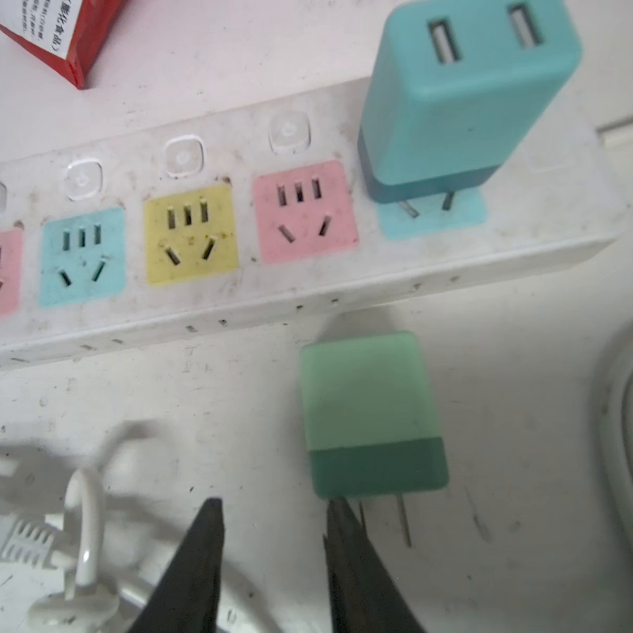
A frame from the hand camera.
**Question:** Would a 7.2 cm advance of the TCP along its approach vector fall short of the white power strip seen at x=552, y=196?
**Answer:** No.

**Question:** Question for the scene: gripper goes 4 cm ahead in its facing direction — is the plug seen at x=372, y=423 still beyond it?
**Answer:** No.

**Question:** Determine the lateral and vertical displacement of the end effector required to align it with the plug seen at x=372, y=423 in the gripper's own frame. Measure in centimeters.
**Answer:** 3.1 to the right; 0.9 up

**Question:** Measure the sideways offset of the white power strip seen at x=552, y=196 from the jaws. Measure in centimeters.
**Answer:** 9.2 to the right

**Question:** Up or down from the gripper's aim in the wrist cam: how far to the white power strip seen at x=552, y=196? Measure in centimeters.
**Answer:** 6.7 up

